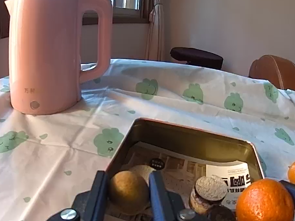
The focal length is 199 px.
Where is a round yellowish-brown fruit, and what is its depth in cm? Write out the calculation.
Location: (128, 192)
Edge pixels: (112, 176), (145, 207)
Size in the image = √((145 − 112)² + (207 − 176)²) = 45 px
True size ≈ 2.6 cm
Depth = focal length × true size ÷ size in the image = 199 × 2.6 ÷ 45 = 11.5 cm
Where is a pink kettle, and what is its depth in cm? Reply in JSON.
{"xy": [56, 51], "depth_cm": 28.5}
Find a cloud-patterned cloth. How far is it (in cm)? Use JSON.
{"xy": [56, 138], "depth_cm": 26.1}
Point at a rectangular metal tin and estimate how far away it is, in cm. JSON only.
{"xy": [190, 137], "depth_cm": 22.9}
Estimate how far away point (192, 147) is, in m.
0.236
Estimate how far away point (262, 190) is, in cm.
9.6
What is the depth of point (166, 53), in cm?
239.2
